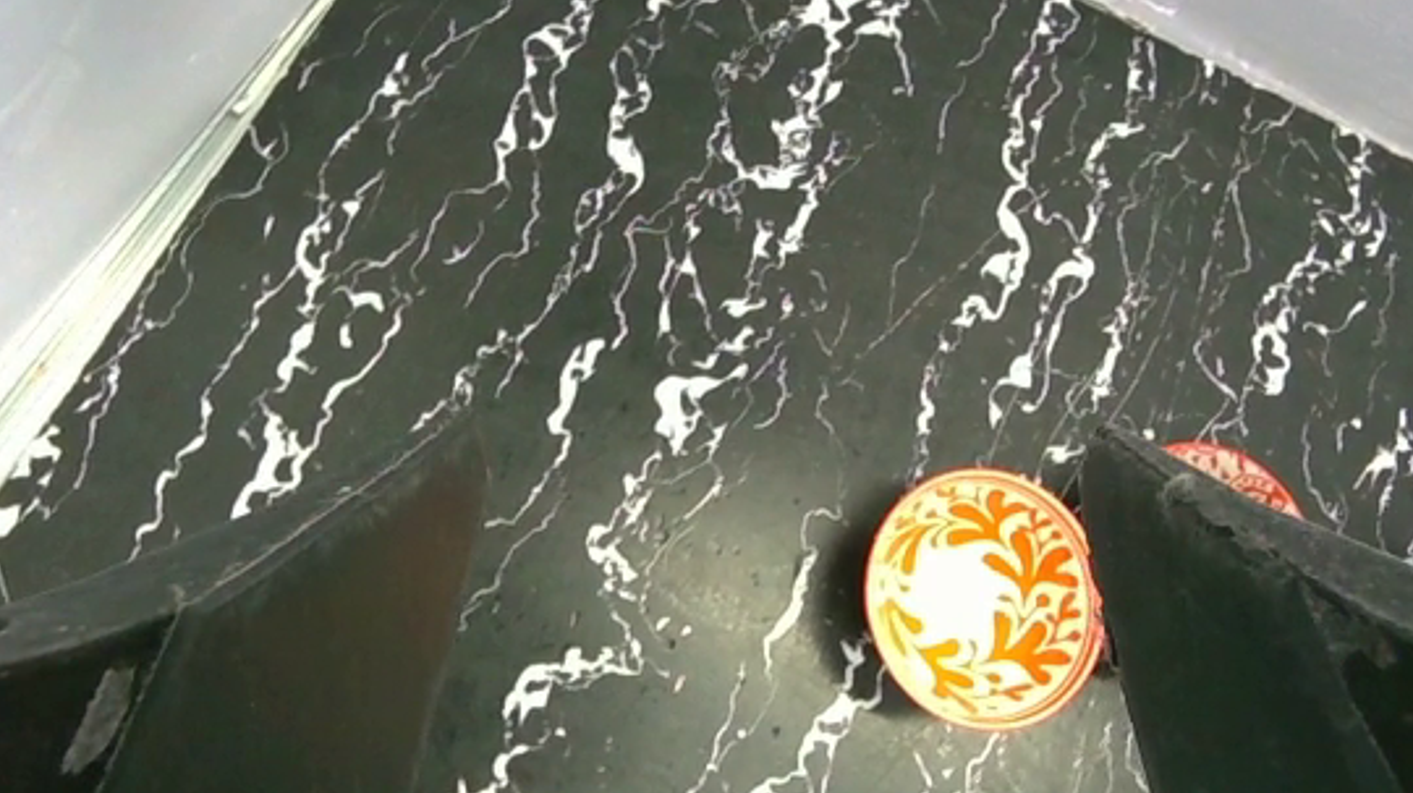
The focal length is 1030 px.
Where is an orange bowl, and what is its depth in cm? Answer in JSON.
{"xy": [982, 605], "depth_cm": 50.1}
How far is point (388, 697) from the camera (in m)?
0.113
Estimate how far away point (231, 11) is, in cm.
51.3
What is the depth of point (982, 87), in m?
0.615
